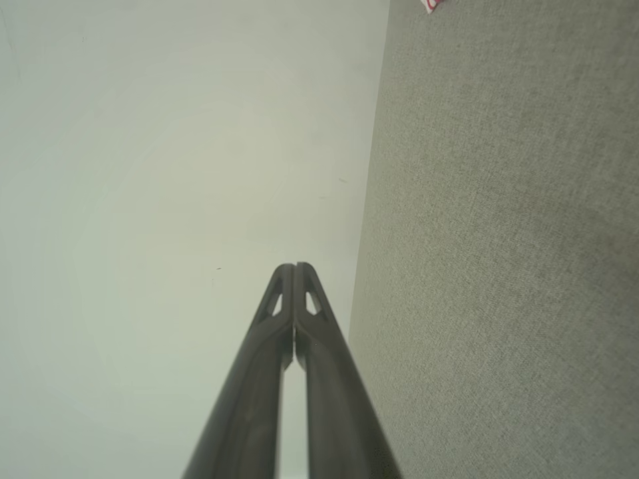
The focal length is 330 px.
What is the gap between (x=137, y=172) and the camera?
0.533 meters

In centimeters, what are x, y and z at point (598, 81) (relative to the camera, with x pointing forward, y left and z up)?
(13.7, -11.2, 6.4)

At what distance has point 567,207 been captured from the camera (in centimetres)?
14.9

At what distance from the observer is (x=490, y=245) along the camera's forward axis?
196mm

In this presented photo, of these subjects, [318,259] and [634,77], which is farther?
[318,259]

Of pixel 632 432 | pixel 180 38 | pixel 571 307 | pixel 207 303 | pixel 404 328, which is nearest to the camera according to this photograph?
pixel 632 432

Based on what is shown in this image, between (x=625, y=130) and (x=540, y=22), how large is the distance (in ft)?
0.249

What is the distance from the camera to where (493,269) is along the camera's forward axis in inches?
7.58

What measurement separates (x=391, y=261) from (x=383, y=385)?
0.462ft

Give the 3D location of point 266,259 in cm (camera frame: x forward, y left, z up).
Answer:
(63.8, 10.5, -4.0)

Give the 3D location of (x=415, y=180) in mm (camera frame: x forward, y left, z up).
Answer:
(301, -85, 52)

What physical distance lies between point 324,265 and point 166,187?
32.3 cm

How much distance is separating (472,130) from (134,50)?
0.498 metres

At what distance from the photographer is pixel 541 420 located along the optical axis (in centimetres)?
15.6

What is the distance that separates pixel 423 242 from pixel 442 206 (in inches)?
1.48

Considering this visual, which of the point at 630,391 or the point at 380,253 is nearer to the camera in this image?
the point at 630,391

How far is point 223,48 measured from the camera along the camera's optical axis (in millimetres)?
509

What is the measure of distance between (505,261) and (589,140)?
0.070 m

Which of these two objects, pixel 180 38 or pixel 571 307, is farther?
pixel 180 38

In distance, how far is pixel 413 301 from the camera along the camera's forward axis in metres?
0.292

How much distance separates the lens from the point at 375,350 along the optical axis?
394mm

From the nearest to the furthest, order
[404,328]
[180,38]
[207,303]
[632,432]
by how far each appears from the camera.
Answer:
[632,432] < [404,328] < [180,38] < [207,303]

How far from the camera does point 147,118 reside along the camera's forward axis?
1.693 feet
